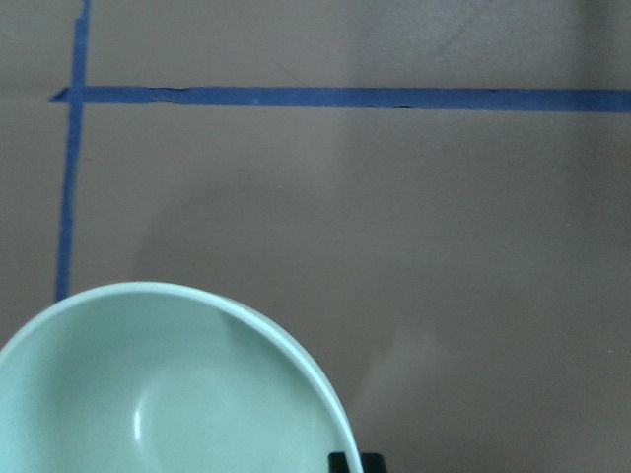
Which is farther out, point (495,433) or point (308,431)? Answer in a sentence. Of point (495,433) and point (308,431), the camera is farther from point (495,433).
What distance is point (386,221) from the camera at? Answer in a sentence. Point (386,221) lies at roughly 227 mm from the camera.
Of the two, point (215,208) and point (491,191), which is closest to the camera? Answer in a sentence. Between point (215,208) and point (491,191), the one more in the foreground is point (491,191).
What's the camera depth reading for point (567,28)? Answer in a sentence. The camera depth at point (567,28) is 207 mm.
is point (48,407) closer than 350 mm to the camera
Reply YES or NO. YES
Using depth, how far is point (48,407) from point (215,208)? Answer in a sentence. Measured in 3D, the distance from point (48,407) to point (215,208) is 119 mm.
